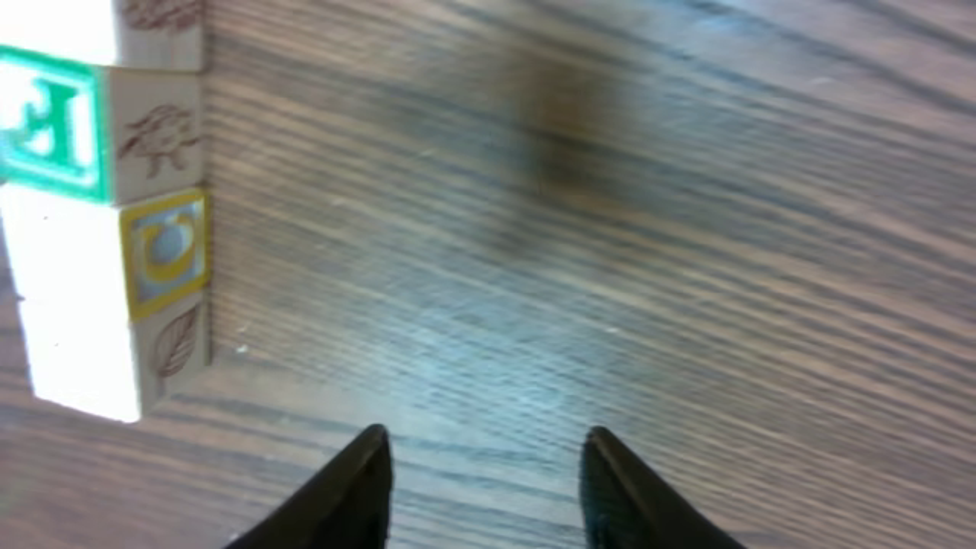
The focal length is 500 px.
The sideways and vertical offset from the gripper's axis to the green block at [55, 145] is 9.2 cm left and 5.2 cm up.
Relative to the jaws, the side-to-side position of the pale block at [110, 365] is 9.5 cm left.
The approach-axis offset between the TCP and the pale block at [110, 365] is 3.1 cm.
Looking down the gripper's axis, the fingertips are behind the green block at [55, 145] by 3.5 cm.
